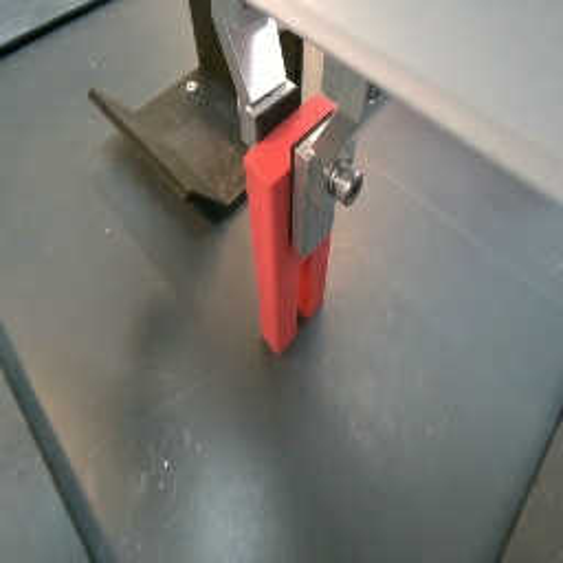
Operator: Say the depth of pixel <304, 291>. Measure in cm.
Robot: 19.8 centimetres
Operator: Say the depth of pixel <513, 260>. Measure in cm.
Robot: 22.0 centimetres
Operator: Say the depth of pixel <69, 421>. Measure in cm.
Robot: 18.5 centimetres
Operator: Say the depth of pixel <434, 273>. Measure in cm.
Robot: 21.8 centimetres
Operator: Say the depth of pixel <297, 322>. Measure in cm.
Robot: 20.6 centimetres
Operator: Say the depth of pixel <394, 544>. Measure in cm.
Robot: 15.6 centimetres
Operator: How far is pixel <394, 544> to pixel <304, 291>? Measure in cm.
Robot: 10.3 centimetres
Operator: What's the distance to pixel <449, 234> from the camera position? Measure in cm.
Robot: 23.1 centimetres
